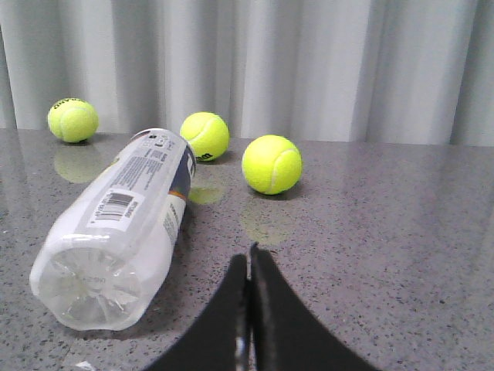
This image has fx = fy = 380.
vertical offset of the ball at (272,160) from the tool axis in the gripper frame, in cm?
It's 5.2 cm down.
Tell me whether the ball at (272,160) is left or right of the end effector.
Right, no doubt.
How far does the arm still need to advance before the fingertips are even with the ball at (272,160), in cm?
That'd be 27.8 cm.
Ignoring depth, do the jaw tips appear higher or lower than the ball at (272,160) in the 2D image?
In the 2D image, the jaw tips appear lower than the ball at (272,160).
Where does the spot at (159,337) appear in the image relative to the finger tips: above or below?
The spot at (159,337) appears below the finger tips in the image.
